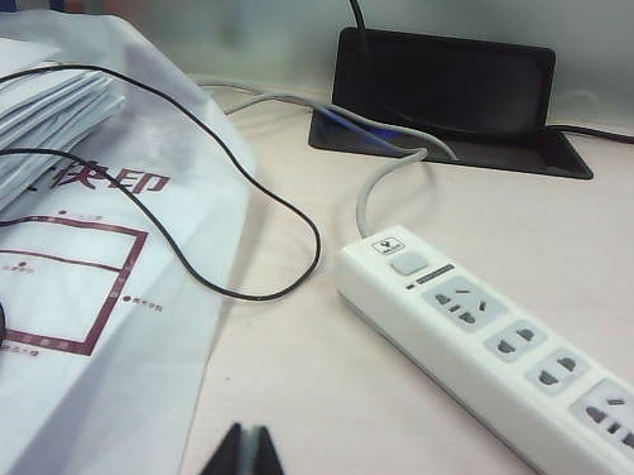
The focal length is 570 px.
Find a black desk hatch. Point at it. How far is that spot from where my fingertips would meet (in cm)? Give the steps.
Where the fingertips would meet: pixel (248, 435), depth ≈ 9.5 cm
Black desk hatch: pixel (452, 91), depth ≈ 59.8 cm
Forward = object depth − fingertip depth = 59.8 − 9.5 = 50.3 cm
Right of the fingertips ≈ 16.3 cm
Down from the fingertips ≈ -15.7 cm
Straight-line distance = √(forward² + right² + down²) = √(50.3² + 16.3² + (-15.7)²) = 55.2 cm
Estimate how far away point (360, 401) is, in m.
0.286
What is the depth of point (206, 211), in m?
0.373
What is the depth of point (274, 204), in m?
0.439
